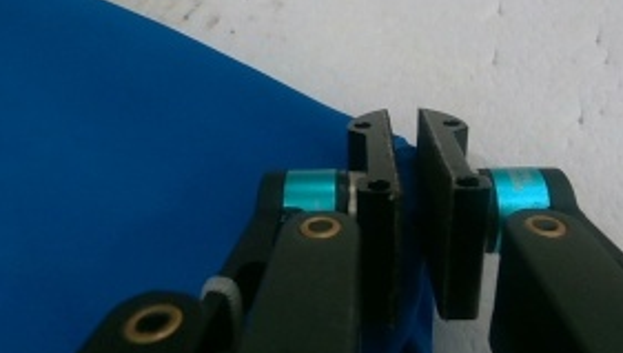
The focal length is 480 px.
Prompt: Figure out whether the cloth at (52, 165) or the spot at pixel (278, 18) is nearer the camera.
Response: the cloth at (52, 165)

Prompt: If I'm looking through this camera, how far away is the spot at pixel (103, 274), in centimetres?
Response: approximately 11.1 cm

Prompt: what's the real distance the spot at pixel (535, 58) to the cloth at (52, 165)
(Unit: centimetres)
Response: approximately 13.2 cm

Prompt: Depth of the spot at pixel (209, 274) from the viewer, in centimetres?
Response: approximately 10.5 cm

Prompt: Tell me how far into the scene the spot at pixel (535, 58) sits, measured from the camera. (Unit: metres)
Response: approximately 0.125 m

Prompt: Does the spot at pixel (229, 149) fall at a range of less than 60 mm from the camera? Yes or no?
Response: no

